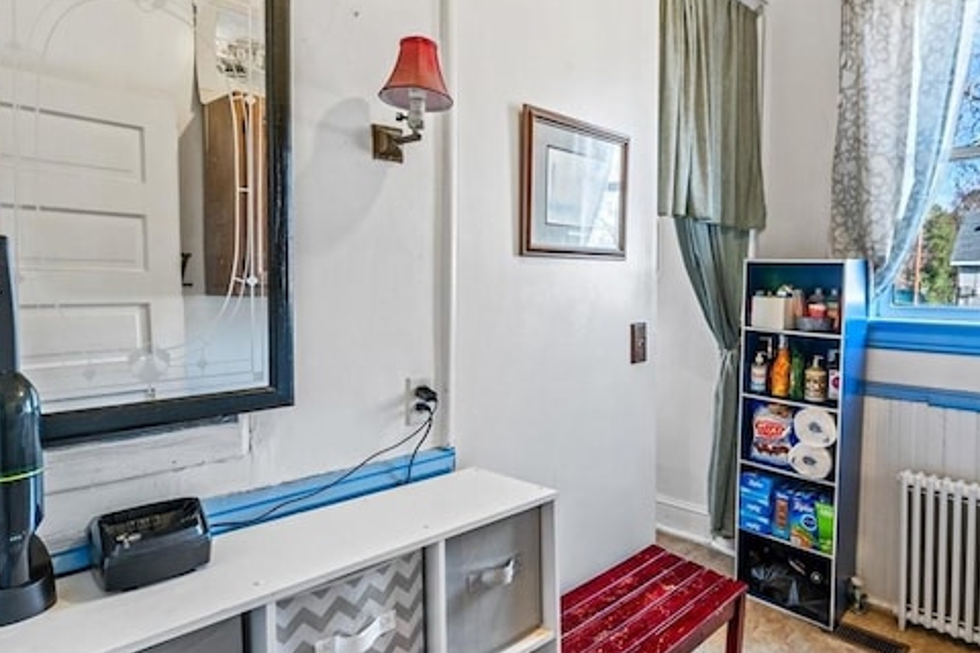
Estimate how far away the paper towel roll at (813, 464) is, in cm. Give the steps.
Edge pixels: (789, 461), (833, 461)
True size: about 17.8 cm
Size in the image = 833 - 789 = 44 px
Focal length: about 600 px
Distance = focal length * true size / size in the image = 600 * 17.8 / 44 = 242.7 cm
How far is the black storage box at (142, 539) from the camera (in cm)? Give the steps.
Edge pixels: (90, 560), (210, 530)
True size: about 19.3 cm
Size in the image = sqrt((210 - 90)^2 + (560 - 530)^2) = 124 px
Distance = focal length * true size / size in the image = 600 * 19.3 / 124 = 93.4 cm
